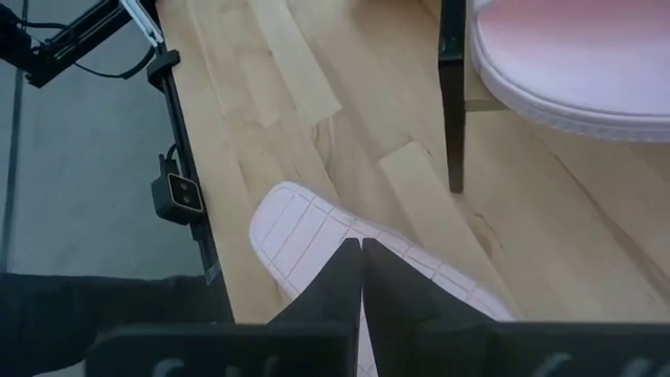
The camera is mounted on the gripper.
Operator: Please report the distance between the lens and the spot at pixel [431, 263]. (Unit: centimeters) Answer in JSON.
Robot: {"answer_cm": 22.7}
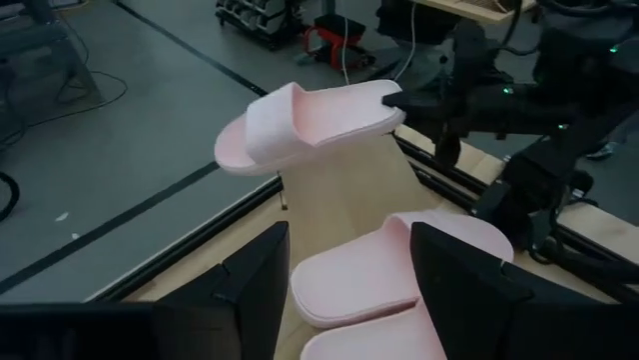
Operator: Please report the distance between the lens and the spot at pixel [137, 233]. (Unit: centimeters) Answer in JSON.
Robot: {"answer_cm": 157.1}
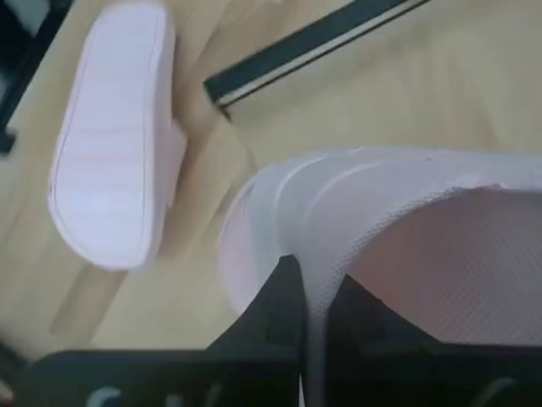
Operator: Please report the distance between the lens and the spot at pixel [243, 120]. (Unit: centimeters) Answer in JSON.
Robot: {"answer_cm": 20.0}
